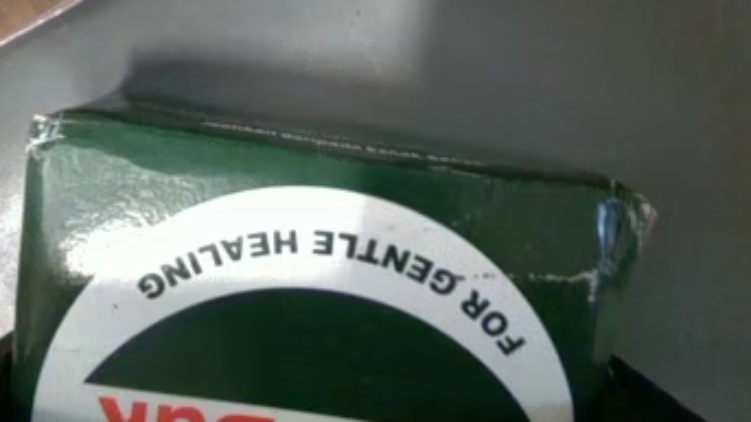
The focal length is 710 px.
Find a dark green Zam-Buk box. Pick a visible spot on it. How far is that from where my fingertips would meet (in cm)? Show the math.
Where the fingertips would meet: at (276, 371), depth ≈ 9.5 cm
Dark green Zam-Buk box: at (314, 315), depth ≈ 7.7 cm
Forward = object depth - fingertip depth = 7.7 - 9.5 = -1.8 cm
Right of the fingertips ≈ 0.4 cm
Down from the fingertips ≈ -1.2 cm
Total distance = √(forward² + right² + down²) = √((-1.8)² + 0.4² + (-1.2)²) = 2.2 cm
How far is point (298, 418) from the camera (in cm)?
7.7
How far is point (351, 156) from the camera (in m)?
0.077
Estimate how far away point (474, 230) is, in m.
0.077
